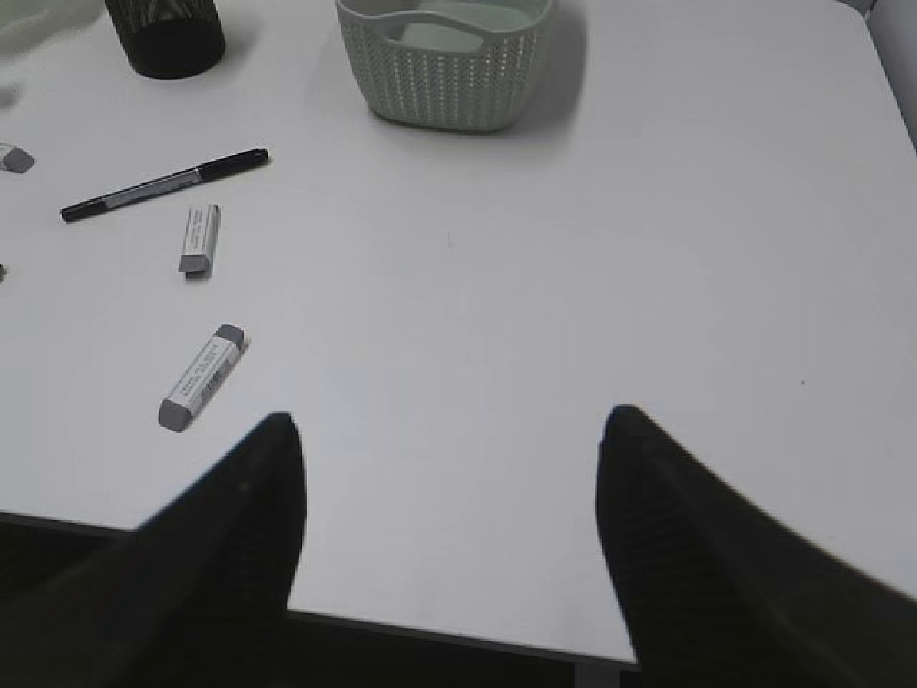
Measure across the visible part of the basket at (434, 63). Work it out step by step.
Real span ≈ 13.6 cm
Opposite edges: (351, 65), (543, 65)
Span in pixels = 543 − 351 = 192 px
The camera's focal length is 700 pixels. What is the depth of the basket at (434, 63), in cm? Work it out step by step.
Depth = focal length × real span / span in pixels = 700 × 13.6 / 192 = 49.6 cm
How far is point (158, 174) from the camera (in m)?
0.50
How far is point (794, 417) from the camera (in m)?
0.39
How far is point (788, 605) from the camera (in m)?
0.07
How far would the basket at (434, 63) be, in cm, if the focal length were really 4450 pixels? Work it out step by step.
Depth = focal length × real span / span in pixels = 4450 × 13.6 / 192 = 315.2 cm
